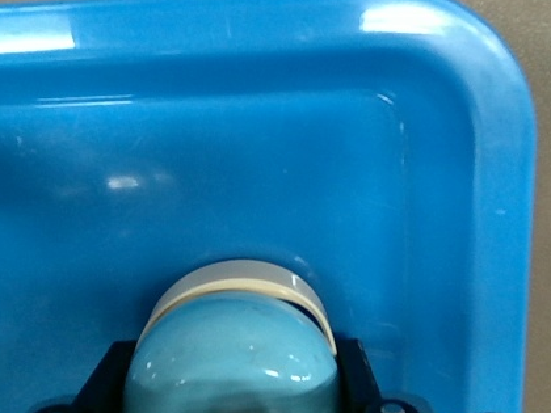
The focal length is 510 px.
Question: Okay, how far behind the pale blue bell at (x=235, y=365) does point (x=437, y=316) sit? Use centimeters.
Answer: Looks like 2.3 cm.

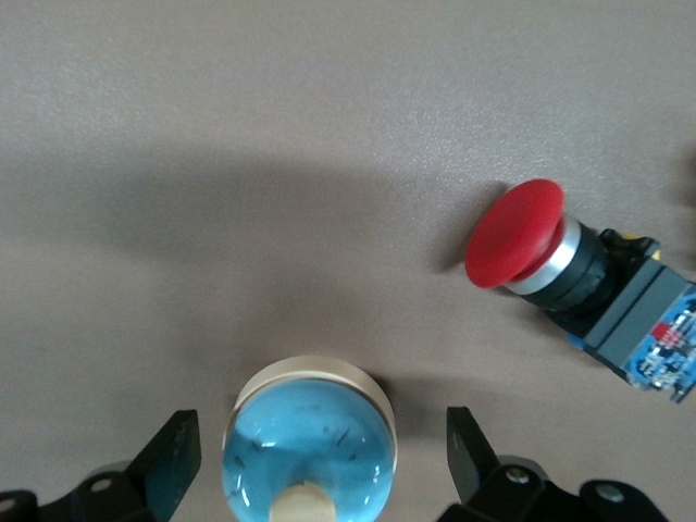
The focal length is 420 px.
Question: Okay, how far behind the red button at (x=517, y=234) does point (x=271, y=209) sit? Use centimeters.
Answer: Looks like 2.8 cm.

